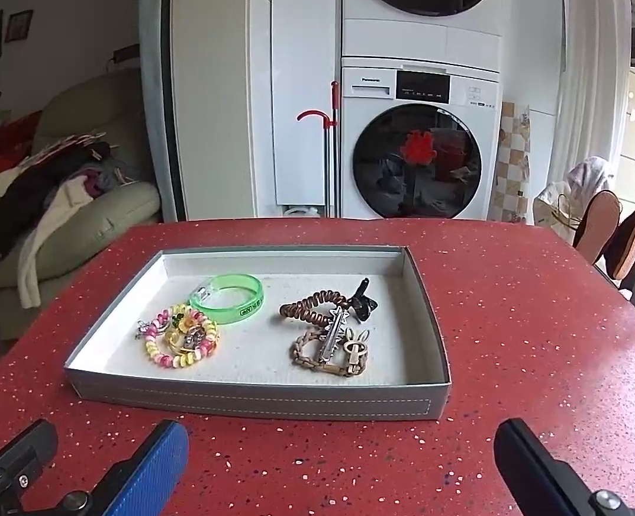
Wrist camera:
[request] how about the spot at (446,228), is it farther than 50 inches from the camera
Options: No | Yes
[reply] No
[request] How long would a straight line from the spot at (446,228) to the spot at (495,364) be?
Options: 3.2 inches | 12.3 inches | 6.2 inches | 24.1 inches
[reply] 12.3 inches
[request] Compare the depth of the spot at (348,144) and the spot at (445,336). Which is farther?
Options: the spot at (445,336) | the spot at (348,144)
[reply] the spot at (348,144)
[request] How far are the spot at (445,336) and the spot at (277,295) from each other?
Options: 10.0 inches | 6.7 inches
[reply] 6.7 inches
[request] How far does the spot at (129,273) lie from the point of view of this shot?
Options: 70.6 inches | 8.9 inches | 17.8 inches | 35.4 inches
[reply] 17.8 inches
